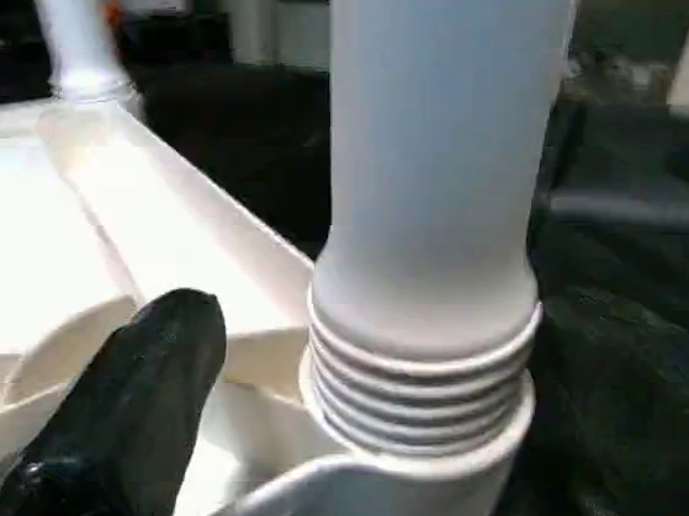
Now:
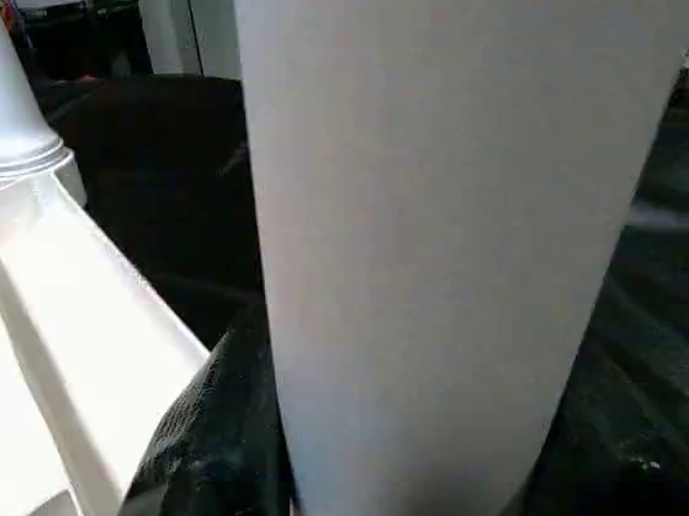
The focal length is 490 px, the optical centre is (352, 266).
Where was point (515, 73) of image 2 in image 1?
out of view
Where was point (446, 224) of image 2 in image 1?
out of view
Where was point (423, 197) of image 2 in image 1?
out of view
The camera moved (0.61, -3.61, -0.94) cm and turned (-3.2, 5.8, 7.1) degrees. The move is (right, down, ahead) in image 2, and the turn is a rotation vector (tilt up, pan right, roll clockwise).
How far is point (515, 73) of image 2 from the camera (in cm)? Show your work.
Same point in image 1: out of view, so can't triangulate
Depth by eye ≈ 4.1 cm
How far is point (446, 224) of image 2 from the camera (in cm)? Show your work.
Same point in image 1: out of view, so can't triangulate
Depth by eye ≈ 5.0 cm
